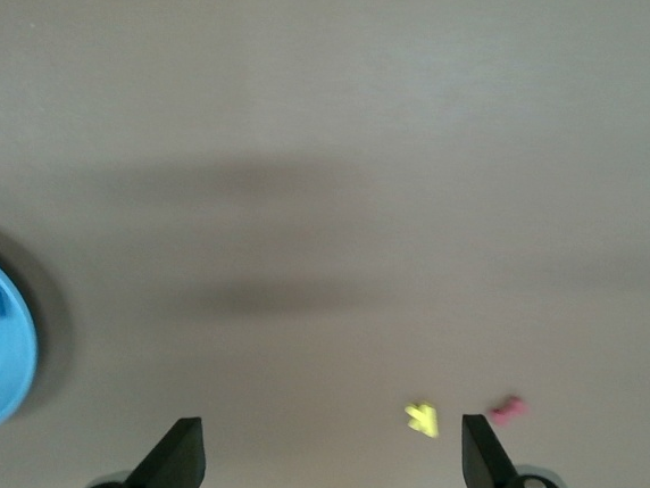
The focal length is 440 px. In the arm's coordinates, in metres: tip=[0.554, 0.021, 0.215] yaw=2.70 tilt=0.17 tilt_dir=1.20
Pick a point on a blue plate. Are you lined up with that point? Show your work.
Blue plate: pixel (16, 346)
Spot straight below the gripper: (342, 262)
Offset right in the image: about -0.280 m
Offset up in the image: about -0.064 m
Image right, in the arm's axes = (cos(yaw), sin(yaw)) = (cos(2.70), sin(2.70)) = (-0.904, 0.427)
Image up, in the arm's axes = (-sin(yaw), cos(yaw)) = (-0.427, -0.904)
Move = offset right * image right + offset up * image up = -0.280 * (-0.904, 0.427) + (-0.064) * (-0.427, -0.904) = (0.280, -0.062) m
Target = tip + move = (0.554, 0.021) + (0.280, -0.062) = (0.834, -0.041) m
Distance to move = sqrt(0.280^2 + (-0.062)^2) = 0.287 m
Lined up (within 0.02 m)? 0.287 >= 0.02, so no
